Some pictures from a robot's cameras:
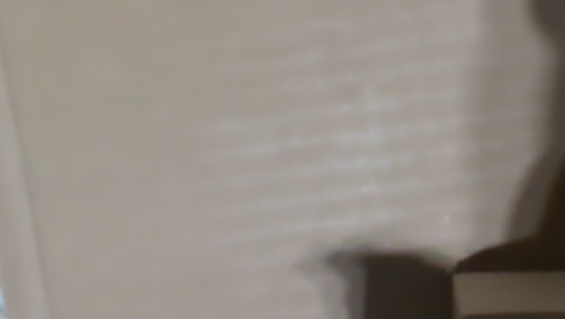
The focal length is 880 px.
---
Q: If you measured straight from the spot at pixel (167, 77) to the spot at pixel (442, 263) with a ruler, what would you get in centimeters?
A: 9.1
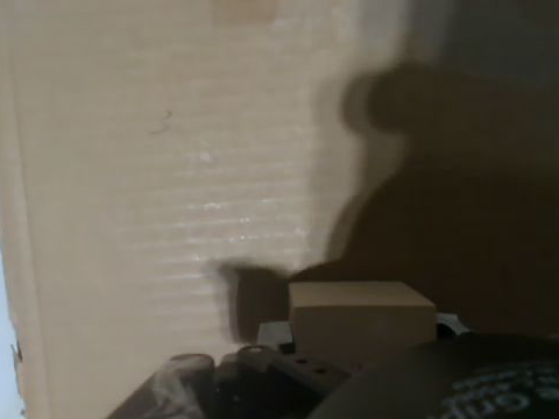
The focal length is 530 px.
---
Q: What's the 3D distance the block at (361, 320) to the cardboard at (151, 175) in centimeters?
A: 12.2
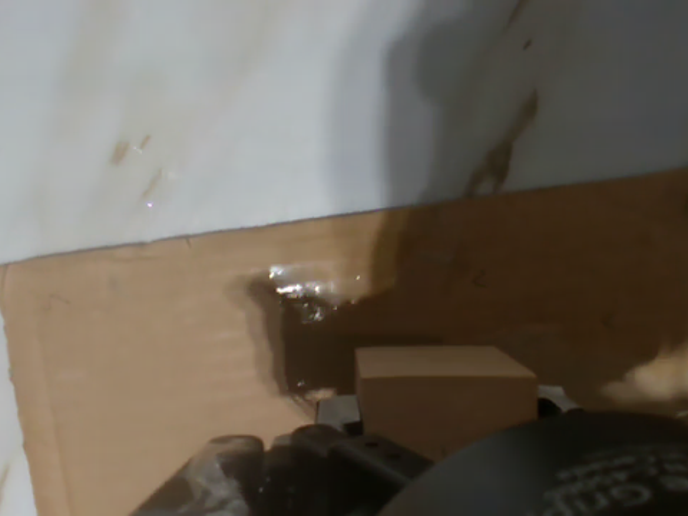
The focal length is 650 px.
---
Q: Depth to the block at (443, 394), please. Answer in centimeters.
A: 16.6
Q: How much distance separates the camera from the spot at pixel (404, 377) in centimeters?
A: 16.8
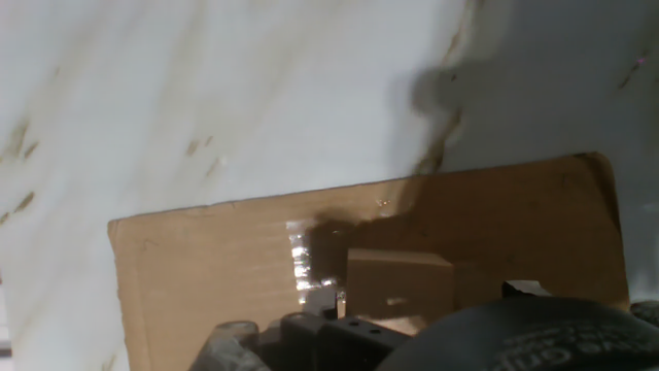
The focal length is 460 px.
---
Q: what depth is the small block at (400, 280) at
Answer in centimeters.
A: 21.9
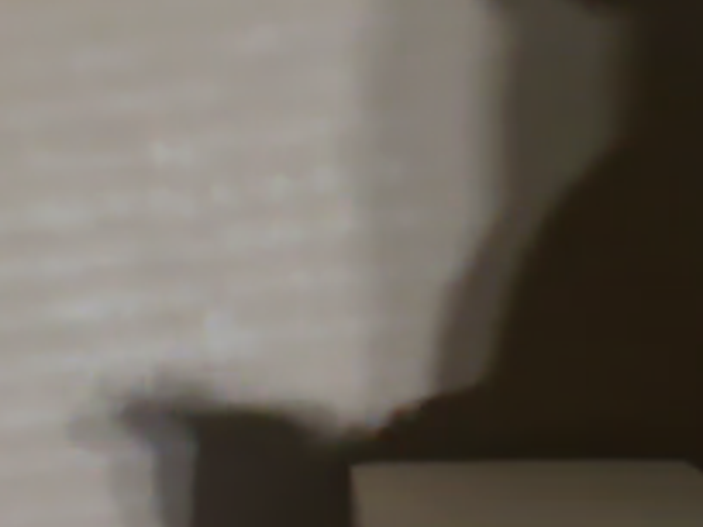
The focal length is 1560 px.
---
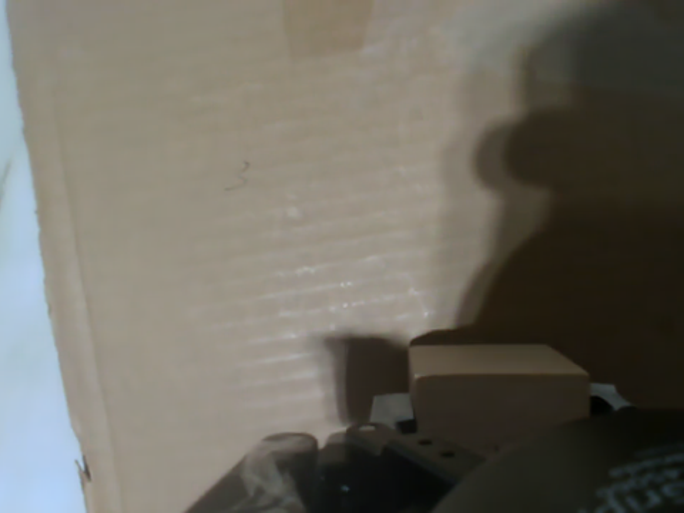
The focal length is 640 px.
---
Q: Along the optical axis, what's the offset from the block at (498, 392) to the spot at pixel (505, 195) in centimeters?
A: 7.4
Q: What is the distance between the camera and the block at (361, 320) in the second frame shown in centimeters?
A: 16.6
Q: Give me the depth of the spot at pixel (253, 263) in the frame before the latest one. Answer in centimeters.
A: 24.1
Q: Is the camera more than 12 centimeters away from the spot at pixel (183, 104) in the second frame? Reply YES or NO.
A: YES
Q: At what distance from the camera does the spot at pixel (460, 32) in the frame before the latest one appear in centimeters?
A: 23.9
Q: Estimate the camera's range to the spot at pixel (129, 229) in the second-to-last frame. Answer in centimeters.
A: 24.1
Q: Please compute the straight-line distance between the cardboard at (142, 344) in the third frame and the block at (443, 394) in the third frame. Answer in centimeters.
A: 13.1
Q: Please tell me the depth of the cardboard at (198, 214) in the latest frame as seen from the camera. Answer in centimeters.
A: 25.0
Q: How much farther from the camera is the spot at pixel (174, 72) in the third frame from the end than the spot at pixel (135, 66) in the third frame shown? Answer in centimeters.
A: 3.7
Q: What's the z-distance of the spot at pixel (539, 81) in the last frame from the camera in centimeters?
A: 23.6
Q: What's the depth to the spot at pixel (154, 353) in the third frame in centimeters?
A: 24.8
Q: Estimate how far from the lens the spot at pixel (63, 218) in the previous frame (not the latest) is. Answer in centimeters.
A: 24.0
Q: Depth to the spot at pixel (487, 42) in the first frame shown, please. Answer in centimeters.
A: 23.3
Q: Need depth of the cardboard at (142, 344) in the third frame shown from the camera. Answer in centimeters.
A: 24.7
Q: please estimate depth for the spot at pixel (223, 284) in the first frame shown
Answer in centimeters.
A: 25.1
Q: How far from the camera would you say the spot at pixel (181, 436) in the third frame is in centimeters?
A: 25.0
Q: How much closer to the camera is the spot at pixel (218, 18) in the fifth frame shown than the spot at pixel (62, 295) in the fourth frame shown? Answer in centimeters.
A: 4.3
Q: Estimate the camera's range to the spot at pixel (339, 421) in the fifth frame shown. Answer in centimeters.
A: 24.4
